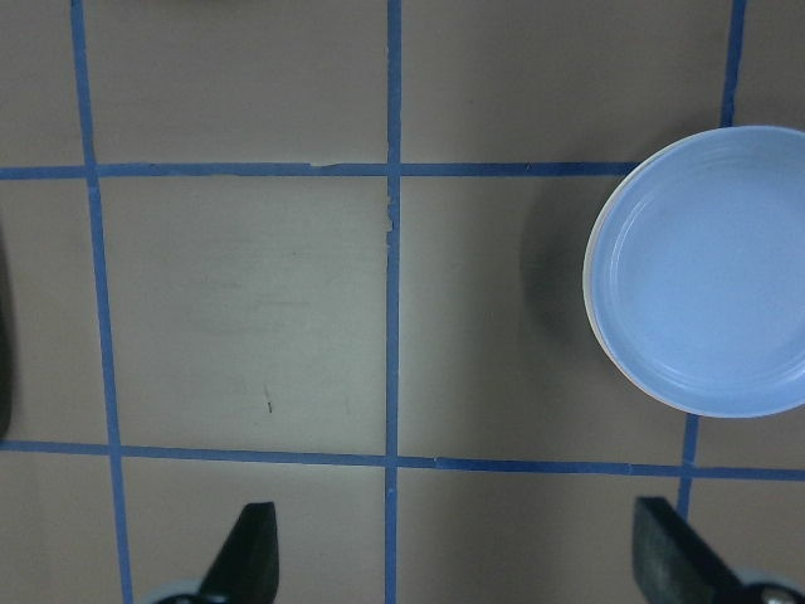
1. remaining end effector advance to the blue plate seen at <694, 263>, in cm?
28cm
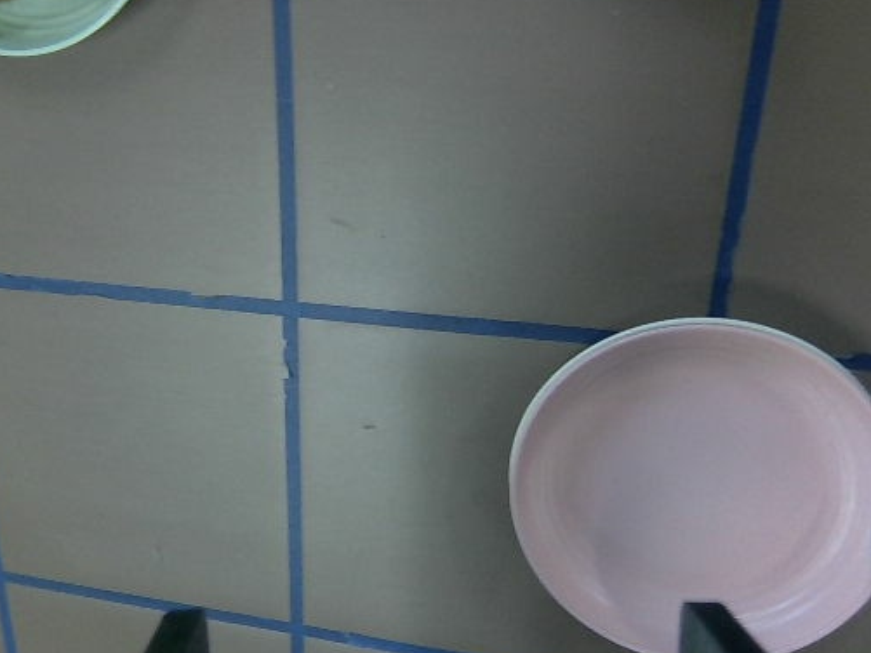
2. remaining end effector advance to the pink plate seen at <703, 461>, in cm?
29cm
